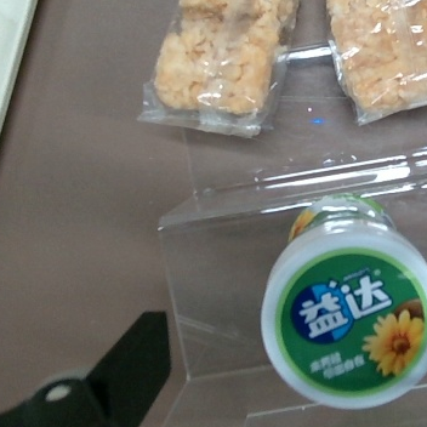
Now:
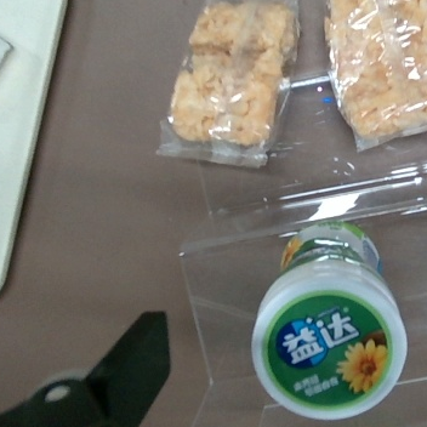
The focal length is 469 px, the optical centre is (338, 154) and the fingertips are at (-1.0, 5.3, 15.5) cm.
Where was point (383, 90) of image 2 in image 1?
[389, 60]
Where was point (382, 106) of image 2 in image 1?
[387, 75]
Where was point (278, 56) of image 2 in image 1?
[275, 21]
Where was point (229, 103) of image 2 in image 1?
[221, 67]
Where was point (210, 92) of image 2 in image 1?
[200, 56]
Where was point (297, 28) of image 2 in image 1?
out of view
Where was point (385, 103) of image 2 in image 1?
[390, 73]
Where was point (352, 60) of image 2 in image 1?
[355, 28]
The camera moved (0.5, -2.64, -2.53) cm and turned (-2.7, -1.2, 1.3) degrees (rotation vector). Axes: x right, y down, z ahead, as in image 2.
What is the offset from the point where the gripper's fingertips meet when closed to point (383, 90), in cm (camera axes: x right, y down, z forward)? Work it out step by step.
In image 1: (389, 60)
Lens distortion: small
Without the rotation = (389, 60) rotated by (2.7, 1.2, -1.3) degrees = (397, 35)
Shift in y = 35 - 90 = -55 px
Pixels from centre = 35 - 154 = -119 px
Depth = (focal length · move down - pixels from centre · move ahead) / shift = (469 · (-2.64) - (-119) · (-2.53)) / (-55) = (-1238.16 - 301.07) / (-55) = -1539.23 / (-55) = 28.0 cm
Right of the camera = (x - centre x) · depth / focal length = (383 - 338) · 28.0 / 469 = 2.7 cm
Down from the camera = (y - centre y) · depth / focal length = (90 - 154) · 28.0 / 469 = -3.8 cm
Offset = (right, down, depth) - fingertips = (2.7, -3.8, 28.0) - (-1.0, 5.3, 15.5) = (3.7, -9.1, 12.5) cm
Between the fingers? no
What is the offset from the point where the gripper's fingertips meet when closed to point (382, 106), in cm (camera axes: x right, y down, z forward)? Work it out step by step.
In image 1: (387, 75)
Lens distortion: small
Without the rotation = (387, 75) rotated by (2.7, 1.2, -1.3) degrees = (395, 51)
Shift in y = 51 - 106 = -55 px
Pixels from centre = 51 - 154 = -103 px
Depth = (focal length · move down - pixels from centre · move ahead) / shift = (469 · (-2.64) - (-103) · (-2.53)) / (-55) = (-1238.16 - 260.59) / (-55) = -1498.75 / (-55) = 27.2 cm
Right of the camera = (x - centre x) · depth / focal length = (382 - 338) · 27.2 / 469 = 2.6 cm
Down from the camera = (y - centre y) · depth / focal length = (106 - 154) · 27.2 / 469 = -2.8 cm
Offset = (right, down, depth) - fingertips = (2.6, -2.8, 27.2) - (-1.0, 5.3, 15.5) = (3.6, -8.1, 11.7) cm
Between the fingers? no
